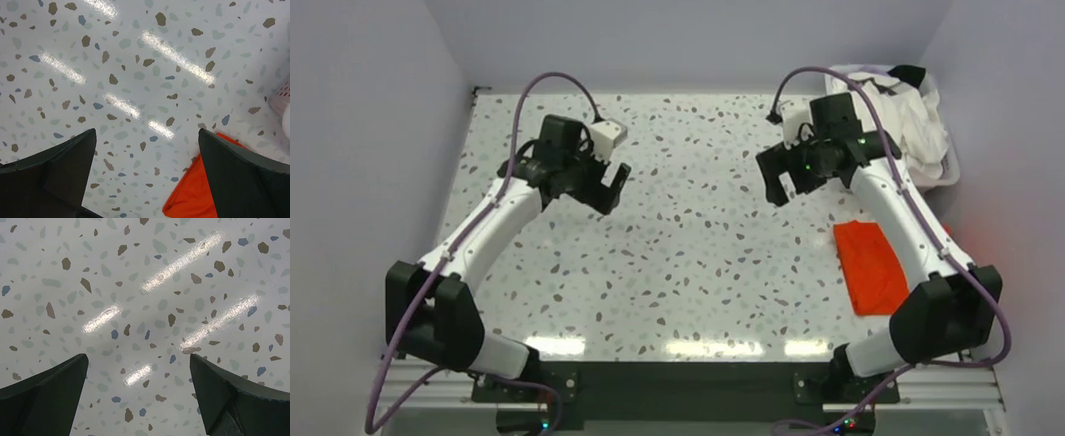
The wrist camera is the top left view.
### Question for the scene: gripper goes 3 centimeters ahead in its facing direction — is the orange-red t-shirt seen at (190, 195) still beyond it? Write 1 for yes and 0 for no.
0

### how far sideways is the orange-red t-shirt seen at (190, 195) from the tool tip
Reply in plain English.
The left-right offset of the orange-red t-shirt seen at (190, 195) with respect to the end effector is 8.6 centimeters right.

